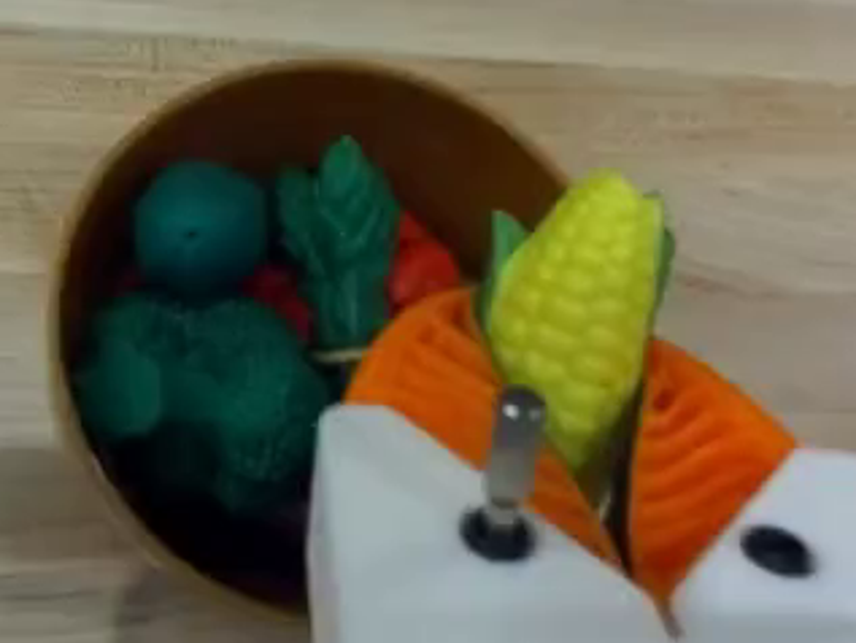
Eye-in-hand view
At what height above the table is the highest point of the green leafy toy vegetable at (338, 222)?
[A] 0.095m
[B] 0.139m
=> A
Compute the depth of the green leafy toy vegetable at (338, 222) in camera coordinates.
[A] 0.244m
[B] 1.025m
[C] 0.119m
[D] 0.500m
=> A
